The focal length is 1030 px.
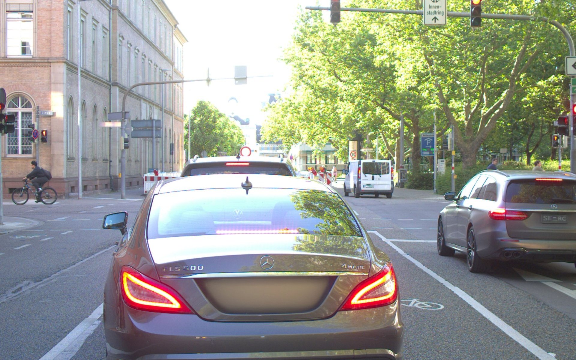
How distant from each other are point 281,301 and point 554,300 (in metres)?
6.98

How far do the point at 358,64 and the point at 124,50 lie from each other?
55.9 ft

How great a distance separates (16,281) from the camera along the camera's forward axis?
541 inches

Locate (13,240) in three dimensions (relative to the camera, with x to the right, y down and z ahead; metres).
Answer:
(-5.73, 1.33, 21.56)

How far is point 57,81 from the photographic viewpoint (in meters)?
44.4

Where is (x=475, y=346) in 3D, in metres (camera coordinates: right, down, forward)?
(1.59, 1.43, 8.67)

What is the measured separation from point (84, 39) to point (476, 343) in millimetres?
40312

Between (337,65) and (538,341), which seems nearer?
(538,341)

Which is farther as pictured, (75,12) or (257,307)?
(75,12)

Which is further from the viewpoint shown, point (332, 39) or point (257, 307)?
point (332, 39)

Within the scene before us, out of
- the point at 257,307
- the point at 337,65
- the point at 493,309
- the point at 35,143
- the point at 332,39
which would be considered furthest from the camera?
the point at 337,65

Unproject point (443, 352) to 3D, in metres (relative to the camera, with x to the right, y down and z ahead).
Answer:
(1.29, 1.43, 8.42)

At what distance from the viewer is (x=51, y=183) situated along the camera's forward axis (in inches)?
1610

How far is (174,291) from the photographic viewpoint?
5.67 metres

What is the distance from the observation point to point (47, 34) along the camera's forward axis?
44.3 m

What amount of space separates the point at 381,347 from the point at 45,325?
4.95 metres

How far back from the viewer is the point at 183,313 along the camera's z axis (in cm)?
559

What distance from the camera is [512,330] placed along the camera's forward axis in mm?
9642

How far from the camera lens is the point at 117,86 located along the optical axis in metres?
55.8

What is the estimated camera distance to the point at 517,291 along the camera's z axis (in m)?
12.9

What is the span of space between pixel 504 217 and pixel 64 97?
33172 mm

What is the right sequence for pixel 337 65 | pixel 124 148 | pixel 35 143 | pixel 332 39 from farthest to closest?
pixel 337 65, pixel 332 39, pixel 124 148, pixel 35 143

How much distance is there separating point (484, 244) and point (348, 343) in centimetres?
904
